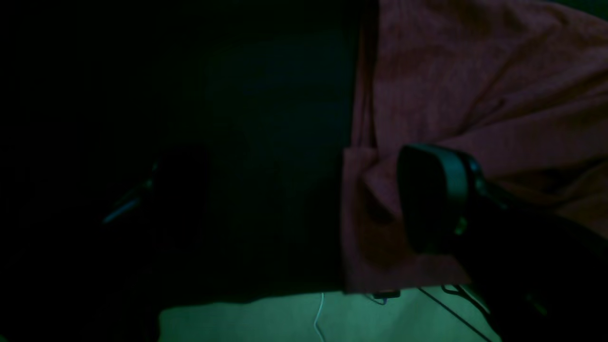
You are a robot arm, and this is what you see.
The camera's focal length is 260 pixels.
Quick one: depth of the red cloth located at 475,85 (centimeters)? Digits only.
18.1
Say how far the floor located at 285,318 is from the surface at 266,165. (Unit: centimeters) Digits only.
101.2
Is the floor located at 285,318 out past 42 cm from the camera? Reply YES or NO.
YES
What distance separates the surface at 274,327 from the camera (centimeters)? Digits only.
102.4
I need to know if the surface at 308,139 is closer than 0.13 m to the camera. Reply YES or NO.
NO
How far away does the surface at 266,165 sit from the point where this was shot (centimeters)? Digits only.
18.9
